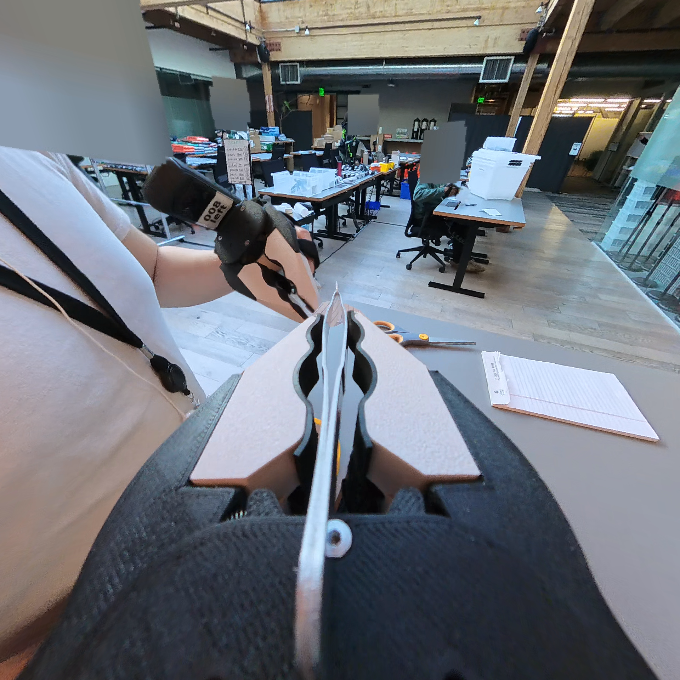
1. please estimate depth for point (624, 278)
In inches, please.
Around 134.8 inches.
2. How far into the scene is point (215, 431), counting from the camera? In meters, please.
0.075 meters from the camera.
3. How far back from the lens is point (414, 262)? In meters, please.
I'd say 3.536 meters.
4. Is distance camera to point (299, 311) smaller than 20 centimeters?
No.
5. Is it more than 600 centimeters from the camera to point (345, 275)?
No.
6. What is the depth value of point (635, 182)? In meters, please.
3.740 meters or so.
